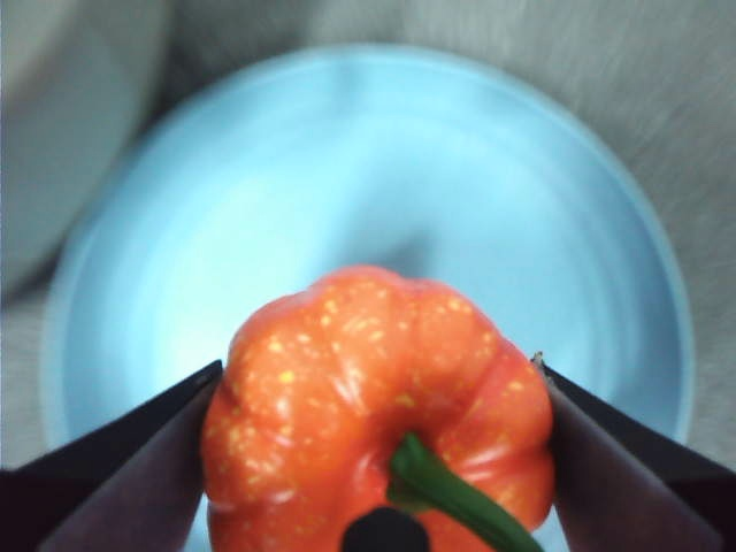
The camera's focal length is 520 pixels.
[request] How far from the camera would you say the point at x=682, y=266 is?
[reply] It's roughly 19.5 centimetres from the lens.
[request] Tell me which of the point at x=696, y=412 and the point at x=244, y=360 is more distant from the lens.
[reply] The point at x=696, y=412 is further away.
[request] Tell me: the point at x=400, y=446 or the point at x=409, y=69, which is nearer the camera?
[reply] The point at x=400, y=446, by the look of it.
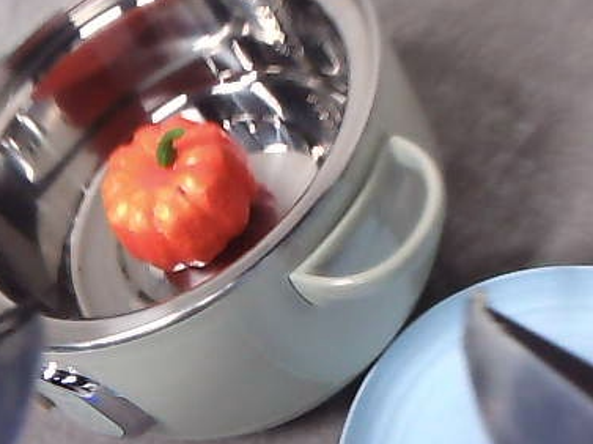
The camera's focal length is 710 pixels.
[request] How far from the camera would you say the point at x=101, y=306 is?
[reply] It's roughly 38.5 centimetres from the lens.
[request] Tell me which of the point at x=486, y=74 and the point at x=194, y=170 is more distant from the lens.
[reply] The point at x=486, y=74 is further away.
